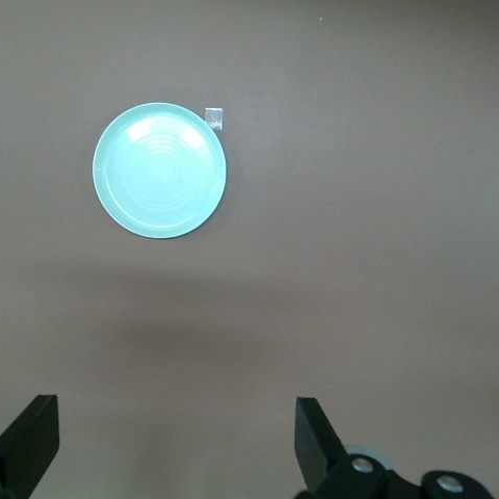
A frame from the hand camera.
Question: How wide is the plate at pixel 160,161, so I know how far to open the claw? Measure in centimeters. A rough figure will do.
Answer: 18 cm.

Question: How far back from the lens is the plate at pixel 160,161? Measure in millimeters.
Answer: 565 mm.

